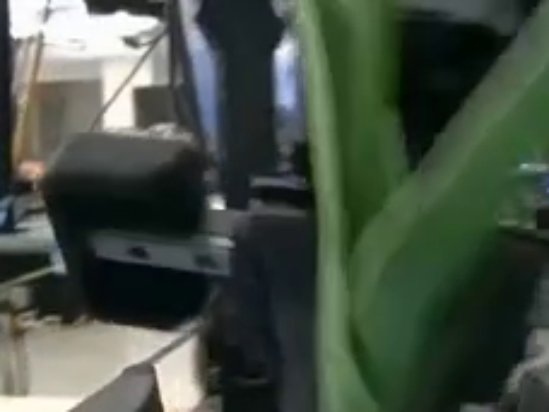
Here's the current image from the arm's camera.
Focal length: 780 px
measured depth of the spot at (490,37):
6.6 inches
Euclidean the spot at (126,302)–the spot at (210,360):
14.0 inches
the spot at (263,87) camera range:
21.6 inches
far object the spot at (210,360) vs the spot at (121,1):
The spot at (121,1)
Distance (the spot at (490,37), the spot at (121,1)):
42.3 inches
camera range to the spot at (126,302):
9.2 inches
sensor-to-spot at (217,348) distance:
22.5 inches
